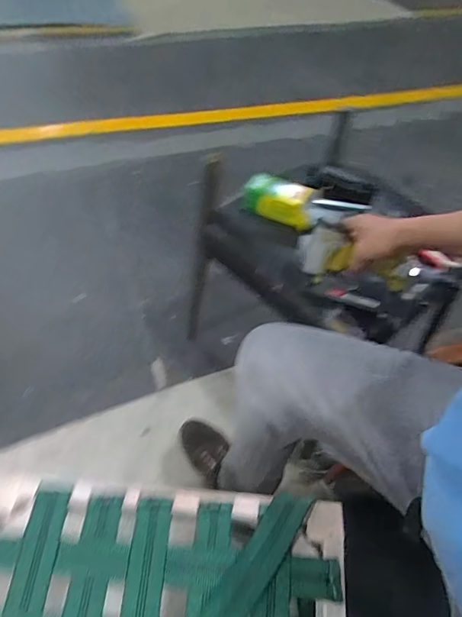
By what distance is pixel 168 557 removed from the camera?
0.526 metres

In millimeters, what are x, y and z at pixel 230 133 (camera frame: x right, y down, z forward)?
(-2, -867, 2132)

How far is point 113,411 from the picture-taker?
1.085 metres

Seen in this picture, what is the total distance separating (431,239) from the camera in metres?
0.617

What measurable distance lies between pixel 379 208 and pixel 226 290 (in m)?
0.490

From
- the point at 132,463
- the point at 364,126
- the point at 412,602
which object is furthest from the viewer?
the point at 364,126

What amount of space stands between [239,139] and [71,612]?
2.074 m

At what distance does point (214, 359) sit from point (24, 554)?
2.568ft

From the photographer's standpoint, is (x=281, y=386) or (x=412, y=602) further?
(x=412, y=602)

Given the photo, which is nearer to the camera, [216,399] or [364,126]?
[216,399]

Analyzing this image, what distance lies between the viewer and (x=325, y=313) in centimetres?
77.2

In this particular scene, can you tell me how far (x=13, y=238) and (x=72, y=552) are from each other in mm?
1229

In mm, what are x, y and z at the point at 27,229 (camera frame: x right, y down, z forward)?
(-701, -271, 1478)

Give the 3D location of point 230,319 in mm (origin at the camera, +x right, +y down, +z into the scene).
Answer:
(-1, 33, 1271)

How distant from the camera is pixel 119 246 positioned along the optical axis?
155.5 cm

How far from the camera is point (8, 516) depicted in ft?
1.784

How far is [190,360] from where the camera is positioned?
125.6 cm

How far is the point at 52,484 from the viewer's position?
570 millimetres

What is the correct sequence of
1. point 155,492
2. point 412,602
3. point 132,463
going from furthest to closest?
point 132,463, point 412,602, point 155,492

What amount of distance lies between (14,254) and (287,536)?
4.343ft

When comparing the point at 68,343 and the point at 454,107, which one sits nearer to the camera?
the point at 68,343

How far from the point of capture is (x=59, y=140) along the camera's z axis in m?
1.963

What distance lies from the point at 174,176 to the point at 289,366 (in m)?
1.347
